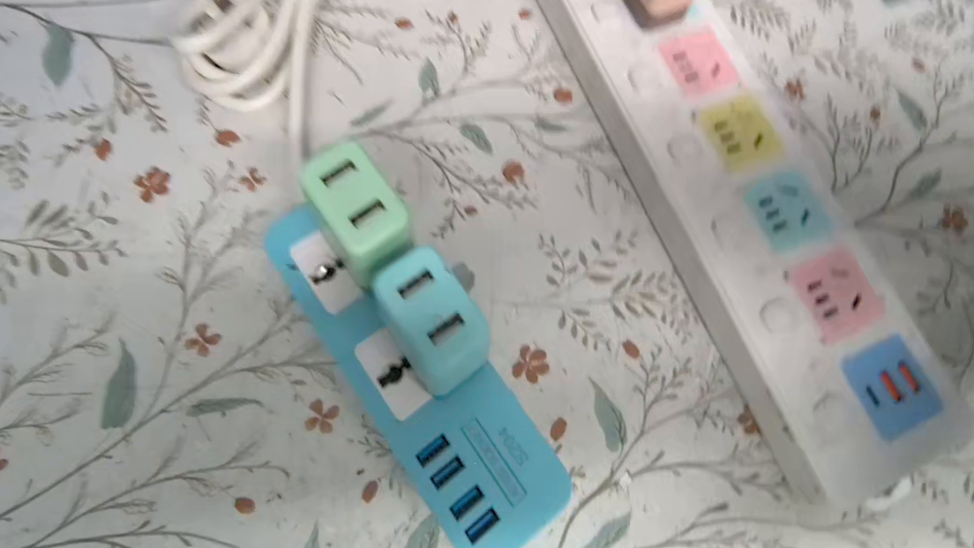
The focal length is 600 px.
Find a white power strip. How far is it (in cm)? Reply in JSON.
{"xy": [849, 391], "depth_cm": 25.1}
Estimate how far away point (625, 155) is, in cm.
30.5
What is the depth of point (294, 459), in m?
0.249
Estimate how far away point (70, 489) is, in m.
0.238
